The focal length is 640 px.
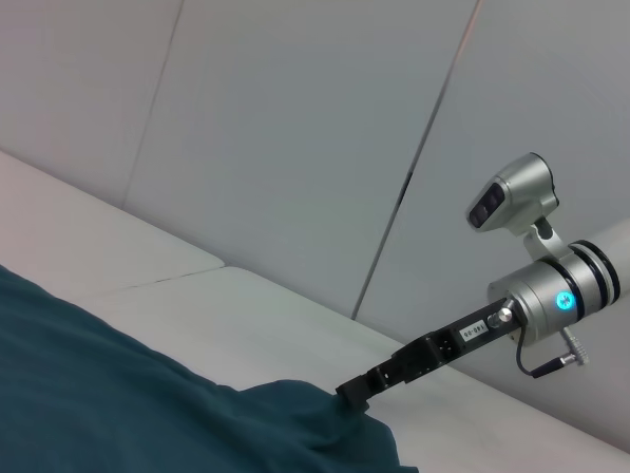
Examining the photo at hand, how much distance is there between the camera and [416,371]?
1.648ft

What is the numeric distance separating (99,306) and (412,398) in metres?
0.321

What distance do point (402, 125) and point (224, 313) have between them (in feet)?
1.078

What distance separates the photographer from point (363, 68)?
82.6 centimetres

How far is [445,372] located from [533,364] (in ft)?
0.343

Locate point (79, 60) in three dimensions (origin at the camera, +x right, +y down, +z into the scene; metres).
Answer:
(-0.352, -0.263, 0.961)

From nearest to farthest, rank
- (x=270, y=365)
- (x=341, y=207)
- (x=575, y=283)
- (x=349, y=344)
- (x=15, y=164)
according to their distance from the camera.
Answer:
(x=575, y=283) → (x=270, y=365) → (x=349, y=344) → (x=341, y=207) → (x=15, y=164)

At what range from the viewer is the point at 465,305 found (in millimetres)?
806

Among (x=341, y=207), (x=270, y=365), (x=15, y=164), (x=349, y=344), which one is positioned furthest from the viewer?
(x=15, y=164)

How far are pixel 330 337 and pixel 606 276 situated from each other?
1.061 ft

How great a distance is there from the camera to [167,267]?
2.530ft

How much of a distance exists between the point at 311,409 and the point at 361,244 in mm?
353

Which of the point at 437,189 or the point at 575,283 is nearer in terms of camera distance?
the point at 575,283

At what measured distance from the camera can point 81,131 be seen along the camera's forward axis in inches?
38.19

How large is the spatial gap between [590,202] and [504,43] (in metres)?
0.210

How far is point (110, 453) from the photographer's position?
389mm

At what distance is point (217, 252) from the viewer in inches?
35.85

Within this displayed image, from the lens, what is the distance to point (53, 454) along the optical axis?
1.218ft

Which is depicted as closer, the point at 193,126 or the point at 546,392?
the point at 546,392

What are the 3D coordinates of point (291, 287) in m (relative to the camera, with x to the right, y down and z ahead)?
(-0.032, 0.070, 0.876)

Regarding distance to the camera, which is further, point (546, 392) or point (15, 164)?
point (15, 164)

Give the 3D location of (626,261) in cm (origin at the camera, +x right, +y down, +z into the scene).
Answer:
(24.8, 2.0, 52.5)

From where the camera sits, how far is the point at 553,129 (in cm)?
76.0
